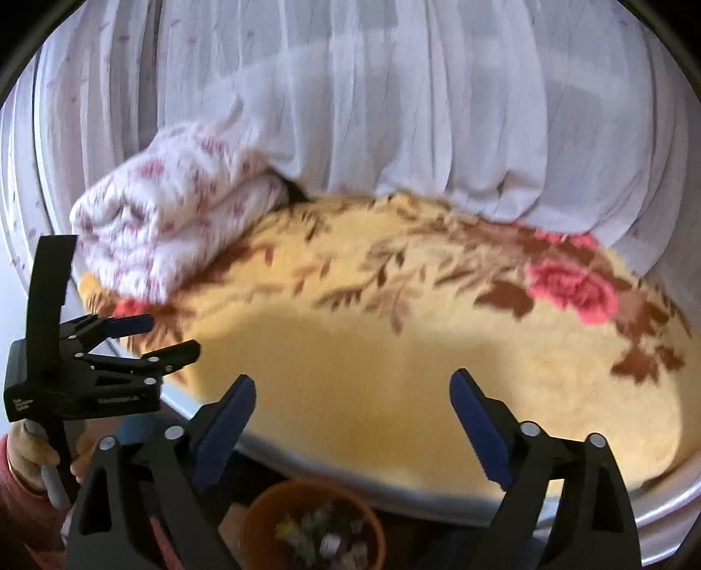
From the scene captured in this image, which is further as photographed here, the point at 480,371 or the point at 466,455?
the point at 480,371

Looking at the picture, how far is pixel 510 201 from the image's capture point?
1.786 ft

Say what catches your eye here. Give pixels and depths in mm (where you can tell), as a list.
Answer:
- pink sleeve (22, 504)
- yellow blanket (438, 350): 286 mm

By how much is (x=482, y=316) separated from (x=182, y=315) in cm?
47.2

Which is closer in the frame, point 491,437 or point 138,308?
point 491,437

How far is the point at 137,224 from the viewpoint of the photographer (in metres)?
0.412

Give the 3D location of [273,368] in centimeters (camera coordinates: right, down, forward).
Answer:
(-8.9, 7.2, 28.6)

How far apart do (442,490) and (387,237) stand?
18.39 inches

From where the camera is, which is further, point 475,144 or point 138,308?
point 475,144

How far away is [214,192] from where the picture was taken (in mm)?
502

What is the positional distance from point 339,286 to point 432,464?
0.998 feet

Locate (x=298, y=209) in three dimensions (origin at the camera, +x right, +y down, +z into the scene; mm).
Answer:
(-156, -270, 729)

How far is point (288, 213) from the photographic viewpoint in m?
0.704

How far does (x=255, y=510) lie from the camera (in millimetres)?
338

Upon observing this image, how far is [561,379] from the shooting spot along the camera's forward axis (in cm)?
22.6

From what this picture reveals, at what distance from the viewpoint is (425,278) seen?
16.76 inches

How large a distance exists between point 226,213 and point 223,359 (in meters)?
0.415

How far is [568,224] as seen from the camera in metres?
0.480
